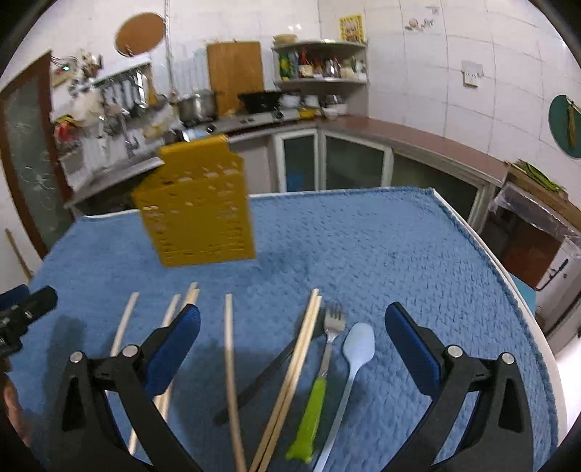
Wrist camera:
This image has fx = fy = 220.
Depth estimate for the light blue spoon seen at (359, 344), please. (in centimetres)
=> 20.5 cm
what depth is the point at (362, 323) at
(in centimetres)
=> 22.6 cm
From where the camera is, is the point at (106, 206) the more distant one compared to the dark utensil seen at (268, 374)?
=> yep
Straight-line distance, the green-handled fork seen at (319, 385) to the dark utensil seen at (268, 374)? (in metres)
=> 0.050 m
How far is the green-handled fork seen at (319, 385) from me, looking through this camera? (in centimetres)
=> 17.0 cm
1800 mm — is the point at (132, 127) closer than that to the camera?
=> yep
